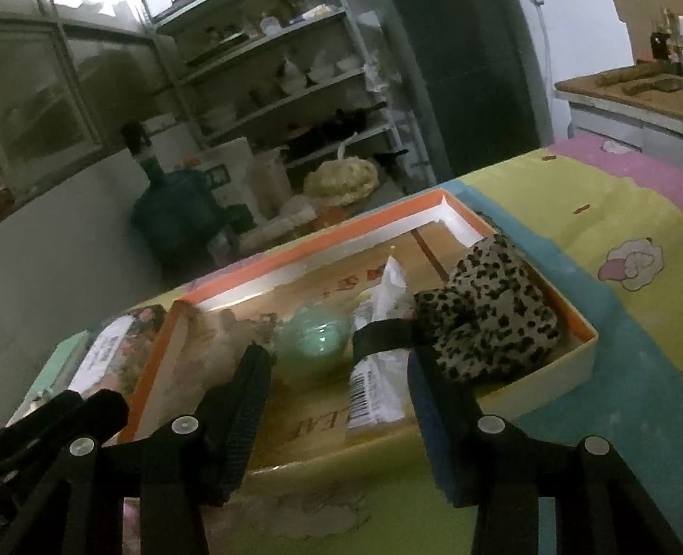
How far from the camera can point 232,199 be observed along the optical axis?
1.308 metres

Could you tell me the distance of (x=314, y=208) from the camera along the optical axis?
1029 mm

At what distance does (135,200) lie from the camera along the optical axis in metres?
1.023

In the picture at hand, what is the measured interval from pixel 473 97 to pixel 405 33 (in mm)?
486

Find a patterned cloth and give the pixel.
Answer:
(673, 328)

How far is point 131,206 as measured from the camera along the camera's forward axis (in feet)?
3.256

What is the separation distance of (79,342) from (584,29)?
76.79 inches

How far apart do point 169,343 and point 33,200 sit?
0.635 meters

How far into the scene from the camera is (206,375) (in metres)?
0.189

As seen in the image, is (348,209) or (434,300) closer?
(434,300)

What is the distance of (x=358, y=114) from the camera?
6.123 feet

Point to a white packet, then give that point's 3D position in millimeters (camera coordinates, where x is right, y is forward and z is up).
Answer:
[379, 381], at (19, 176, -52)

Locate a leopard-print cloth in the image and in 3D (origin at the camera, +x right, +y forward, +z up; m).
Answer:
(491, 317), at (0.078, 0.178, -0.021)

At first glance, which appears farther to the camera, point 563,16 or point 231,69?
point 231,69

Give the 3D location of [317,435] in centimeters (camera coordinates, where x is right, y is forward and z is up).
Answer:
(-1.4, 19.9, -9.3)

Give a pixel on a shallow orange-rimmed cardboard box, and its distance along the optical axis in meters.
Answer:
(579,328), 0.151 meters

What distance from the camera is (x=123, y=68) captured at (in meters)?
1.325

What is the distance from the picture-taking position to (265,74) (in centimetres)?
184.1

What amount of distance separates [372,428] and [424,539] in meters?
0.063

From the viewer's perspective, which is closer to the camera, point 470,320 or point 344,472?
point 344,472

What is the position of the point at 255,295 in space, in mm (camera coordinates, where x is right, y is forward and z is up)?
(-87, 361, -19)
